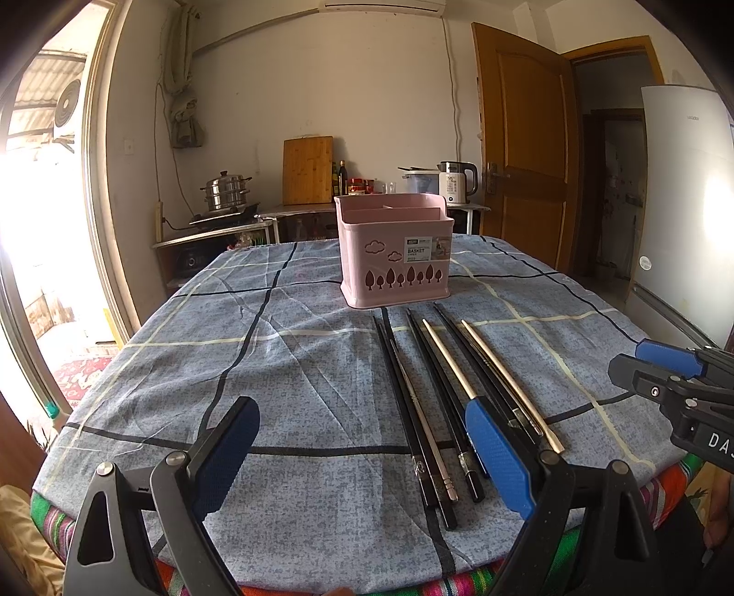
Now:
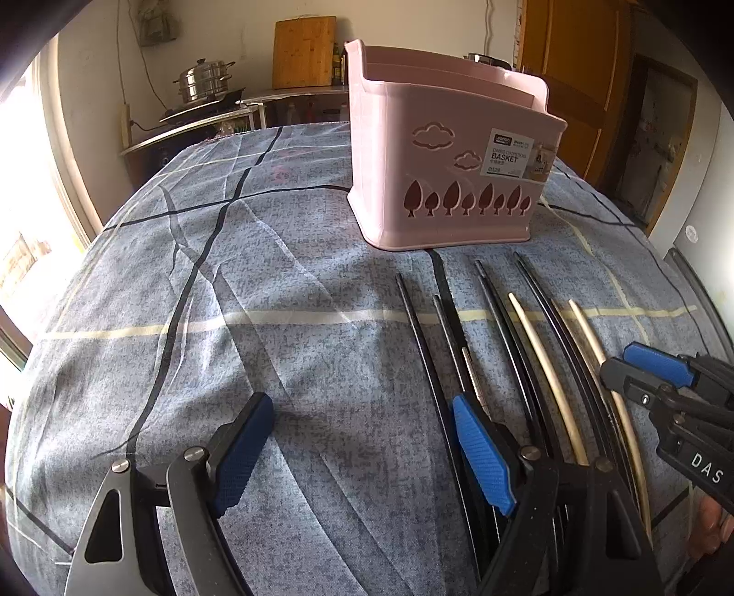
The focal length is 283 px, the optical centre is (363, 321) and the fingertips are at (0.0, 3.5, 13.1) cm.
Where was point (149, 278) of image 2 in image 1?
[226, 320]
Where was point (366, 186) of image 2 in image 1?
[347, 277]
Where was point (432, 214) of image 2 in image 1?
[381, 288]
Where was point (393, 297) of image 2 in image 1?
[360, 324]
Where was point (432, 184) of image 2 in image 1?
[378, 272]
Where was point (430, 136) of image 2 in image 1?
[373, 247]
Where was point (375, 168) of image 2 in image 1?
[350, 267]
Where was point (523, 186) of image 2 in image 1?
[433, 264]
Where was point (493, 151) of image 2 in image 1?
[408, 249]
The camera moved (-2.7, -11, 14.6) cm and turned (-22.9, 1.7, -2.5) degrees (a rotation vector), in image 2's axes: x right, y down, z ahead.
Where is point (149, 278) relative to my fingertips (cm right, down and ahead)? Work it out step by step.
In image 1: (226, 320)
Lens distortion: too large to triangulate
Depth ≈ 16.7 cm
Right of the camera ≈ -16.3 cm
Down from the camera ≈ -3.2 cm
From the fingertips = (right, down, depth) - fingertips = (-16.3, -3.2, 16.7) - (0.0, 3.5, 13.1) = (-16.3, -6.7, 3.6) cm
Between the fingers? no
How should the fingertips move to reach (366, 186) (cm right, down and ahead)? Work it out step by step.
In image 1: (347, 277)
Lens distortion: too large to triangulate
Depth ≈ 17.9 cm
Right of the camera ≈ 0.2 cm
Down from the camera ≈ -9.3 cm
From the fingertips = (right, down, depth) - fingertips = (0.2, -9.3, 17.9) - (0.0, 3.5, 13.1) = (0.2, -12.8, 4.8) cm
Between the fingers? no
